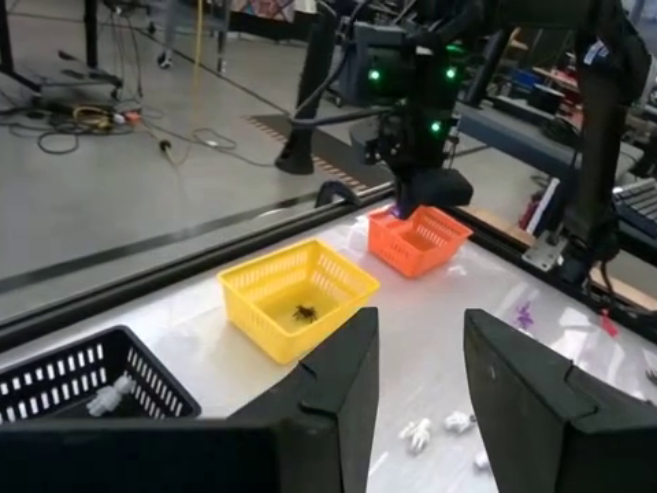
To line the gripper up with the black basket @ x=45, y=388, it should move 26.4 centimetres to the left and 15.3 centimetres down.
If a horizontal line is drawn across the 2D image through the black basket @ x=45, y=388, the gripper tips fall above it.
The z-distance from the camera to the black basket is 32.9 centimetres.
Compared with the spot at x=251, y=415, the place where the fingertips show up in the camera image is higher.
